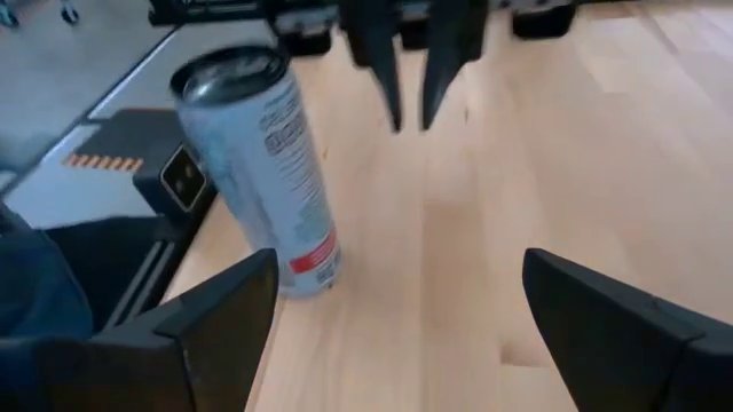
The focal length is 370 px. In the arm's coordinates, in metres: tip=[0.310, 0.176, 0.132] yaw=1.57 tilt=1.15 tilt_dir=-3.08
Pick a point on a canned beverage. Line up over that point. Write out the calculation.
Canned beverage: pixel (235, 89)
Spot straight below the gripper: (417, 409)
Offset right in the image ≈ -0.063 m
Offset up in the image ≈ 0.081 m
Image right, in the arm's axes = (cos(yaw), sin(yaw)) = (cos(1.57), sin(1.57)) = (0.001, 1.000)
Image up, in the arm's axes = (-sin(yaw), cos(yaw)) = (-1.000, 0.001)
Move = offset right × image right + offset up × image up = -0.063 × (0.001, 1.000) + 0.081 × (-1.000, 0.001) = (-0.081, -0.063) m
Target = tip + move = (0.310, 0.176) + (-0.081, -0.063) = (0.229, 0.113) m
Distance to move = √((-0.081)² + (-0.063)²) = 0.103 m
Lined up before moving (within 0.02 m)? 0.103 ≥ 0.02, so no
